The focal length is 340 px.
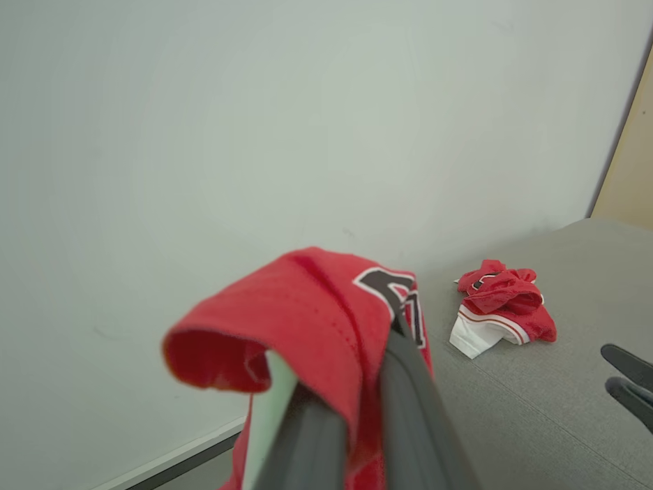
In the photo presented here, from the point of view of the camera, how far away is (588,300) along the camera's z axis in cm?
60.5

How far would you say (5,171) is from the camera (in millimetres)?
376

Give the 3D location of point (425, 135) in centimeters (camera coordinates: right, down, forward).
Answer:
(21.1, -23.2, 71.5)

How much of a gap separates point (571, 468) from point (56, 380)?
69.9 cm

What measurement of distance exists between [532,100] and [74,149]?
1.021 meters

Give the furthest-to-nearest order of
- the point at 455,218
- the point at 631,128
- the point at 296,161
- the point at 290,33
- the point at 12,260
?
the point at 631,128, the point at 455,218, the point at 296,161, the point at 290,33, the point at 12,260

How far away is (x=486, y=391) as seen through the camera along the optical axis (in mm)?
486

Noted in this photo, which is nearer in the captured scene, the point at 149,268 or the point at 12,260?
the point at 12,260

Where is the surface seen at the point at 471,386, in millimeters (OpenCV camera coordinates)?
(227, 221, 503)

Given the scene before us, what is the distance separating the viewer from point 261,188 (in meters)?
0.551

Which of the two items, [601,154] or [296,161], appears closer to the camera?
[296,161]

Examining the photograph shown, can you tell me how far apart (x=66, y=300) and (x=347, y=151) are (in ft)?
1.556

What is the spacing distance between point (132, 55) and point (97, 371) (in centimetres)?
43.1

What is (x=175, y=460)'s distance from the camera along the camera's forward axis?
63.1 cm

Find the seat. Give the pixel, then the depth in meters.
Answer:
(610,298), 0.613 meters

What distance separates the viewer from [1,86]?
13.83 inches

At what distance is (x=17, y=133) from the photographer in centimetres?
37.1

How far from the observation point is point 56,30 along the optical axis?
359 millimetres
